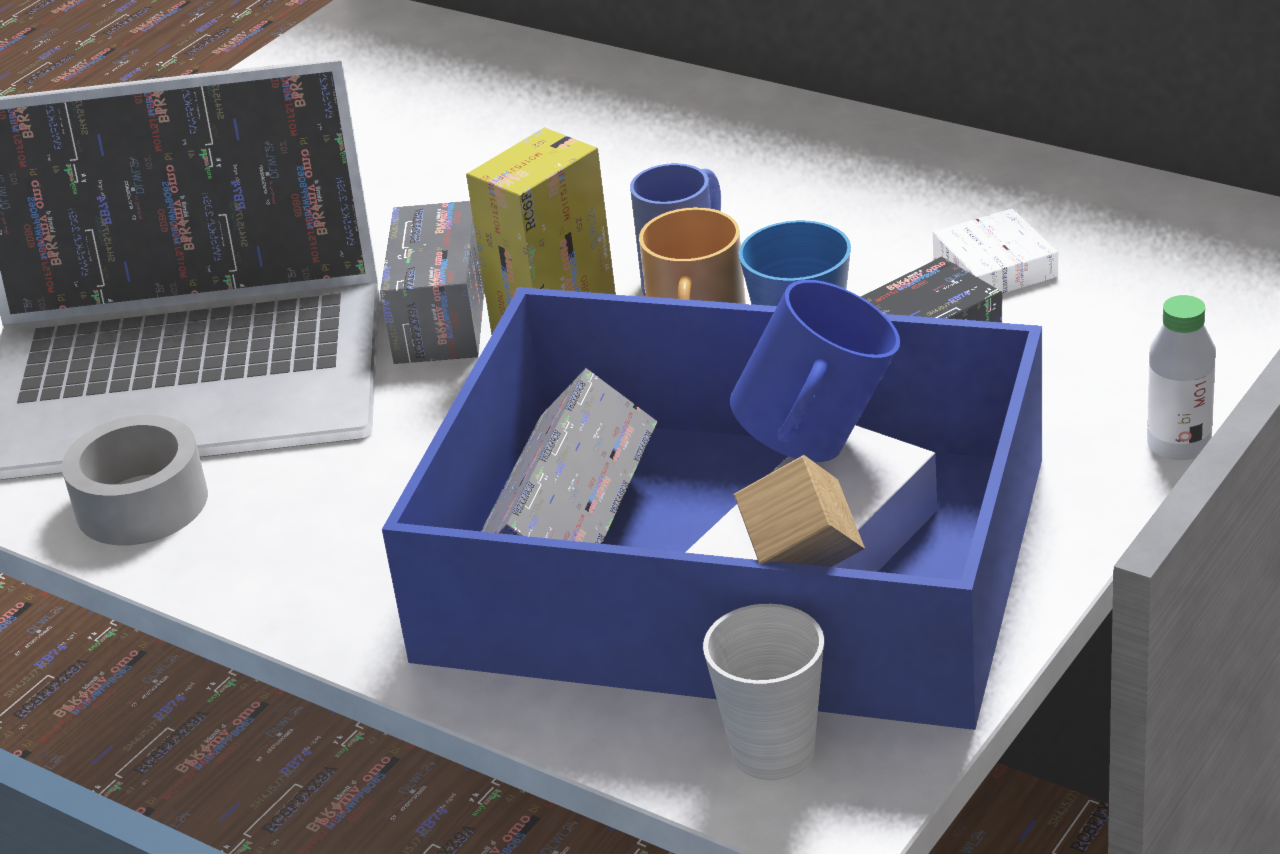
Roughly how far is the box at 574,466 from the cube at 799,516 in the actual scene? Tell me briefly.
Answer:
Around 0.24m, point to point.
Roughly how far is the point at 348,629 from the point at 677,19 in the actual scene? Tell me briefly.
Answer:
Around 0.86m, point to point.
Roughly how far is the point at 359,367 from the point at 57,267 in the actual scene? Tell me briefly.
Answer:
Around 0.29m, point to point.
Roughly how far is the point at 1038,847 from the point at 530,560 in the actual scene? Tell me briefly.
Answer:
Around 1.14m, point to point.
